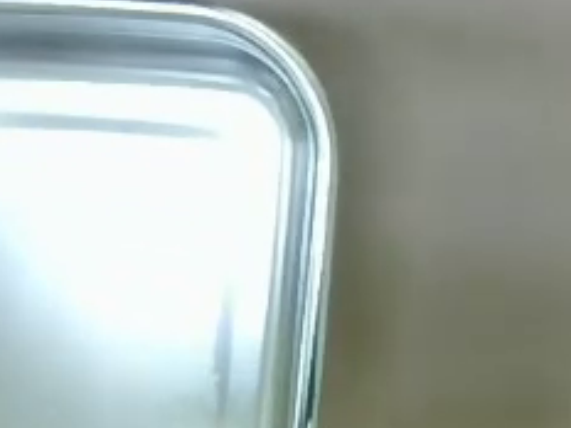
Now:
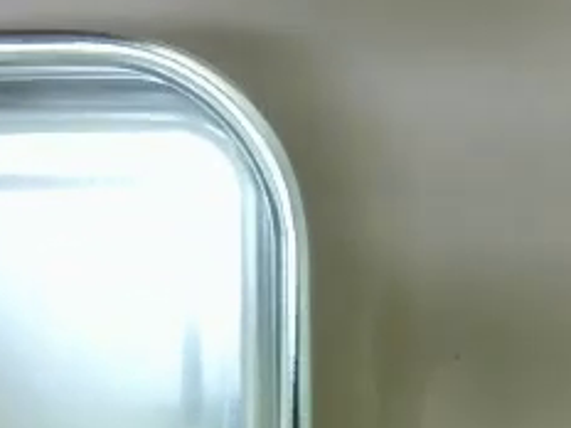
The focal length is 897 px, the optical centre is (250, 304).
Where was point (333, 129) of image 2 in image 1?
[362, 107]
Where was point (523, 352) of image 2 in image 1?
[509, 298]
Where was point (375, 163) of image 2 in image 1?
[394, 137]
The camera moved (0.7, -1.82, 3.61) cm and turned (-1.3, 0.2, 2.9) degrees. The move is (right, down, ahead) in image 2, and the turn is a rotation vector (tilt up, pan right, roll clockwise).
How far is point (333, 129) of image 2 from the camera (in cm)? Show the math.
Same point in image 1: (362, 107)
Lens distortion: small
Without the rotation = (362, 107) rotated by (1.3, -0.2, -2.9) degrees = (349, 80)
Disparity in y = 80 - 129 = -49 px
Pixels from centre = 80 - 304 = -224 px
Depth = (focal length * move down - pixels from centre * move ahead) / disparity = (897 * (-1.82) - (-224) * 3.61) / (-49) = (-1632.54 - (-808.64)) / (-49) = -823.9 / (-49) = 16.8 cm
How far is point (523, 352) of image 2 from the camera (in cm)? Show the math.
Same point in image 1: (509, 298)
Lens distortion: too large to triangulate
Depth: about 16.5 cm
